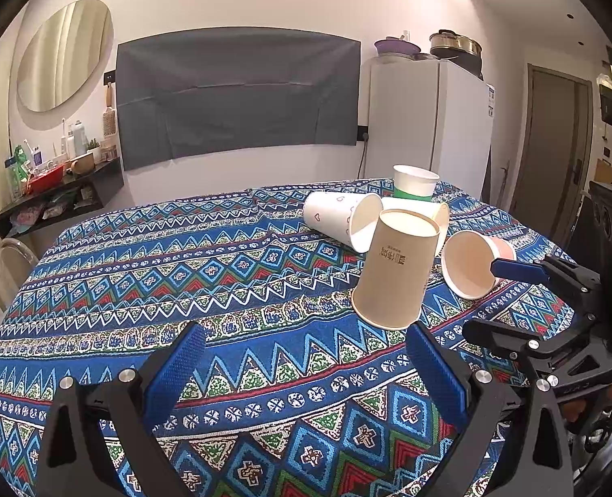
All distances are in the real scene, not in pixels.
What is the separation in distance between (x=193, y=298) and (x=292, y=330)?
0.10m

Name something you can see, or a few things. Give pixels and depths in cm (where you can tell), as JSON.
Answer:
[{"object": "patterned tablecloth", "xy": [183, 281], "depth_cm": 24.1}, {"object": "fridge", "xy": [426, 124], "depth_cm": 86.6}, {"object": "wall shelf", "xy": [49, 192]}, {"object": "brown paper cup", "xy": [395, 270], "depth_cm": 17.7}]

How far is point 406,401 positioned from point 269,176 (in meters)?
1.14

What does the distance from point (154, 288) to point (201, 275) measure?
0.06 metres

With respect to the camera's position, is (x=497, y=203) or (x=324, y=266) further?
(x=497, y=203)

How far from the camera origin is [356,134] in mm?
1221

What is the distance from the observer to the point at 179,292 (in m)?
0.22

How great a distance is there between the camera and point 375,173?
1258 mm

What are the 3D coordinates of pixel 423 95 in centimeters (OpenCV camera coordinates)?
(50.1, -65.0, 82.5)

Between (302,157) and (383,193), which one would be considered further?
(302,157)

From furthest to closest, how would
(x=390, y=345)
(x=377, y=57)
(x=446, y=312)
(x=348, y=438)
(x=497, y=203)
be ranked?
1. (x=497, y=203)
2. (x=377, y=57)
3. (x=446, y=312)
4. (x=390, y=345)
5. (x=348, y=438)

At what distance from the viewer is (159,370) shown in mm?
71

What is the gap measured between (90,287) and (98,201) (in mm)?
670

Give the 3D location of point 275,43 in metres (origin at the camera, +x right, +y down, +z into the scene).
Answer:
(-0.134, -0.924, 0.836)

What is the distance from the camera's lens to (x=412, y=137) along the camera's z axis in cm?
96.0

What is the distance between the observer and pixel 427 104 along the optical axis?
32.43 inches

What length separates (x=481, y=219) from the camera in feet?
1.45

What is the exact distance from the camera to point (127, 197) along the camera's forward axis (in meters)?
0.90
